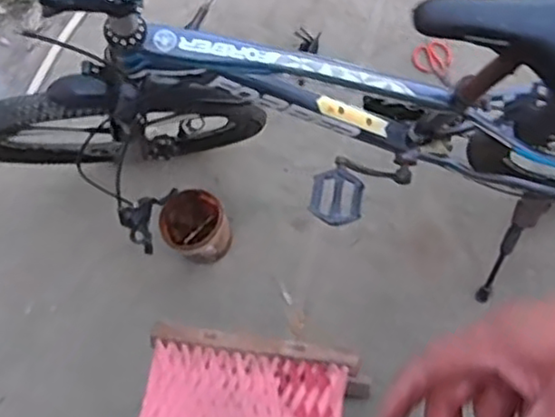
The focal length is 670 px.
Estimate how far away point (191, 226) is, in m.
1.29
